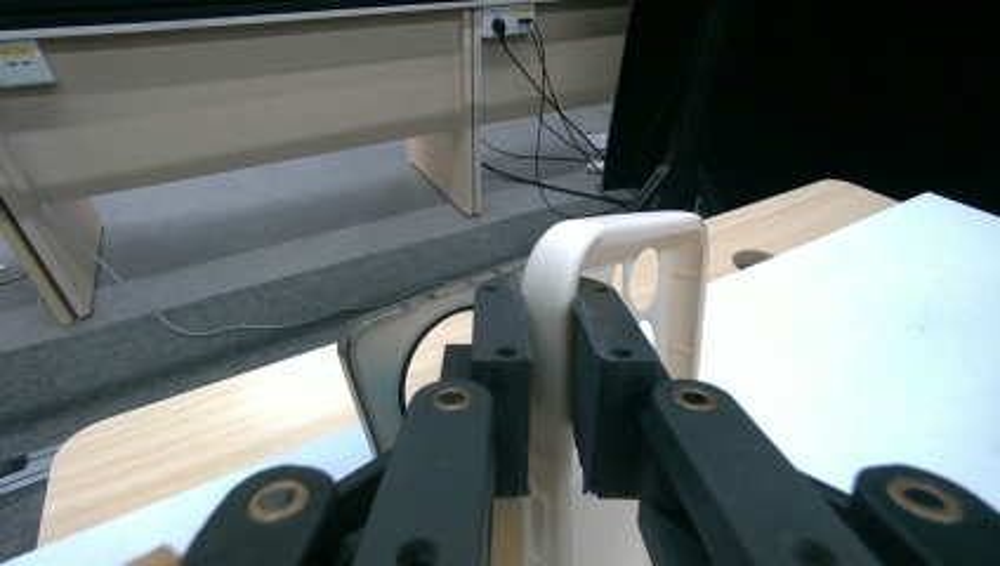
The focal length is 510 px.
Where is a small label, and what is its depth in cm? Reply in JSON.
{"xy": [27, 62], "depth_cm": 106.0}
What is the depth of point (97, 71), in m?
1.135
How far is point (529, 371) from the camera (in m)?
0.079
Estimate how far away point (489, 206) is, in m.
1.880
